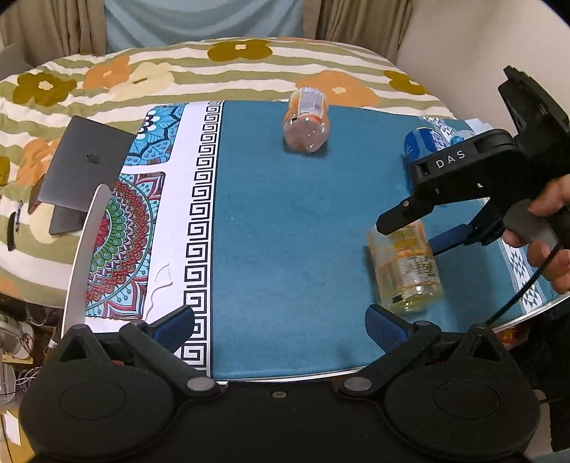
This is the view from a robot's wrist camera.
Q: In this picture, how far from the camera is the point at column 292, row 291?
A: ~24.2 centimeters
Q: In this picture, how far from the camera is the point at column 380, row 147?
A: ~35.8 centimeters
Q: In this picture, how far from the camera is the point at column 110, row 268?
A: ~22.5 centimeters
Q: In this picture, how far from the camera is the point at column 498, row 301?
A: ~25.0 centimeters
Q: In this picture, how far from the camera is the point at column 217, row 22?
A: ~105.3 centimeters
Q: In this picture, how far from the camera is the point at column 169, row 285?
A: ~23.3 centimeters
